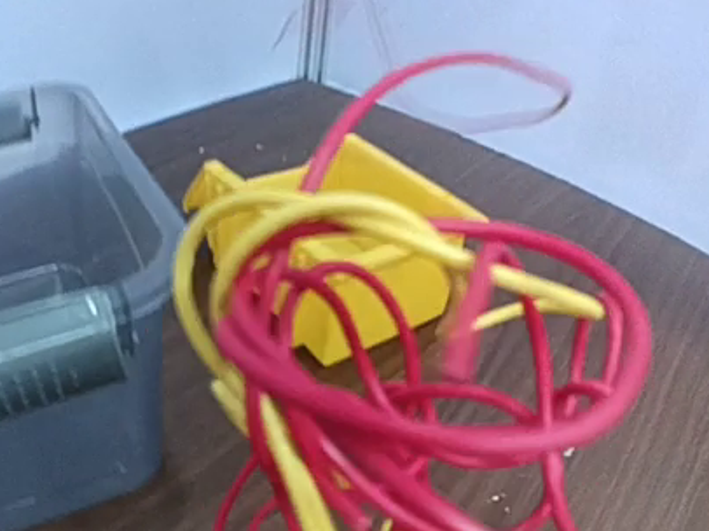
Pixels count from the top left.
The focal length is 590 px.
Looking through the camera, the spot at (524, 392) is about 34.9 cm away.
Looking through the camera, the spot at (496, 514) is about 27.3 cm away.
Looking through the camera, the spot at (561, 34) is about 61.6 cm away.
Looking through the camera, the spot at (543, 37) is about 63.1 cm away.
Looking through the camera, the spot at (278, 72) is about 79.7 cm away.
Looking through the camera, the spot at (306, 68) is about 83.1 cm away.
